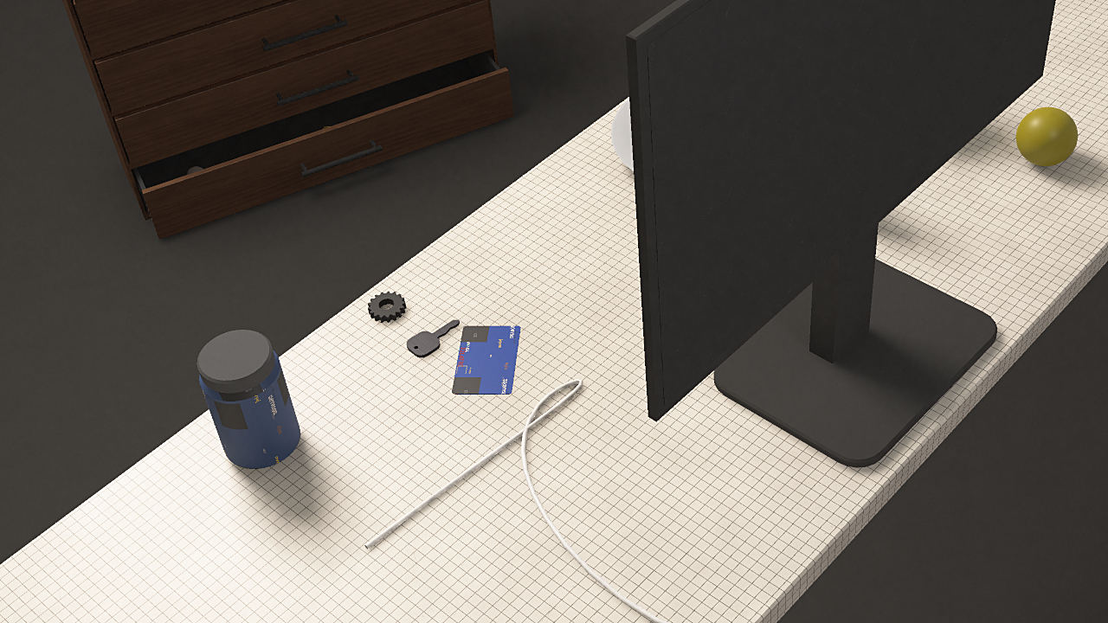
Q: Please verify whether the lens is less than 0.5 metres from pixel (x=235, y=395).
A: No
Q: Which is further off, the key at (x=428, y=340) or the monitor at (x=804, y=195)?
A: key
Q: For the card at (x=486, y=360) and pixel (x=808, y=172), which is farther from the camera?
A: card at (x=486, y=360)
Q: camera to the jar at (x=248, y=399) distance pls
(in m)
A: 1.2
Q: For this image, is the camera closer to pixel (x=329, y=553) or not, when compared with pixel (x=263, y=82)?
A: Yes
